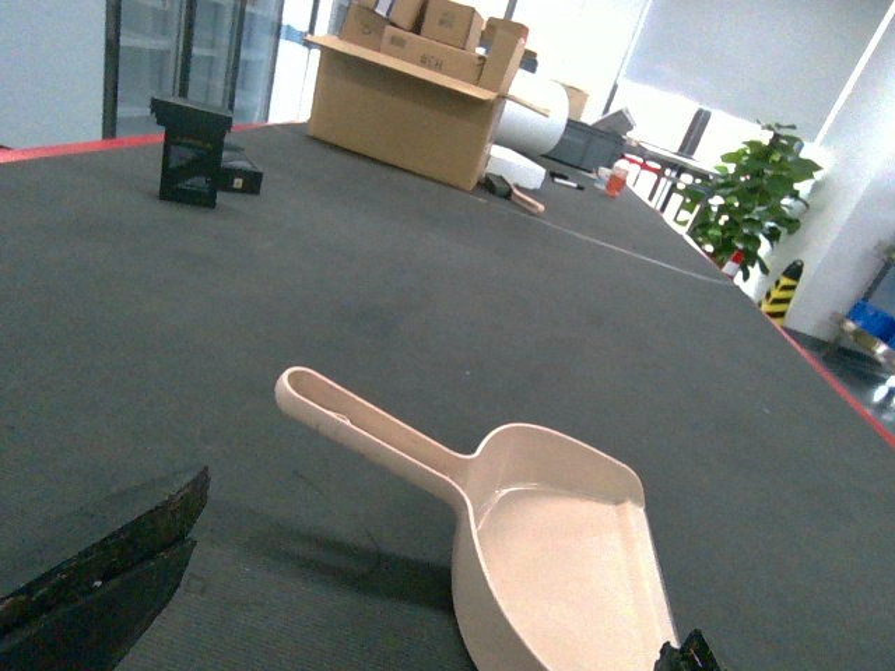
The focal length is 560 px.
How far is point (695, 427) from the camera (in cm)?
70.8
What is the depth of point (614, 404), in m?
0.679
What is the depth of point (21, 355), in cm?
43.2
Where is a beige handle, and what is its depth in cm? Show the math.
Location: (312, 399)
Edge pixels: (279, 381), (460, 481)
Size in the image = √((460 − 279)² + (481 − 381)²) = 207 px
True size ≈ 12.9 cm
Distance = focal length × true size ÷ size in the image = 560 × 12.9 ÷ 207 = 34.9 cm
